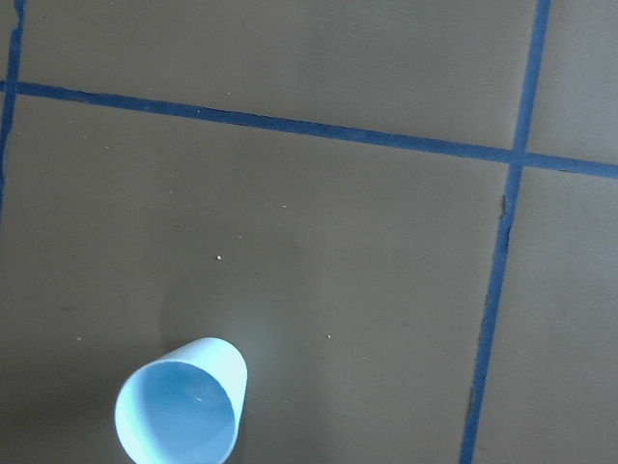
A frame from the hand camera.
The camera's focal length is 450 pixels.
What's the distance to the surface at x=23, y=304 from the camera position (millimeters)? 365 mm
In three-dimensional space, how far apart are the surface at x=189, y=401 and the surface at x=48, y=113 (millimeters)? 255 mm
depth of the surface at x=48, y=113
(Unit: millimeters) 357 mm
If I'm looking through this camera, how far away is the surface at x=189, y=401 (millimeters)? 350 mm
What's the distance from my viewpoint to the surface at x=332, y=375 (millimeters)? 352 mm
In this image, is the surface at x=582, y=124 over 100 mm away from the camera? yes
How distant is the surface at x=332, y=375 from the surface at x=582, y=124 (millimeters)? 269 mm
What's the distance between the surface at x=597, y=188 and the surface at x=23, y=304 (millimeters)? 460 mm
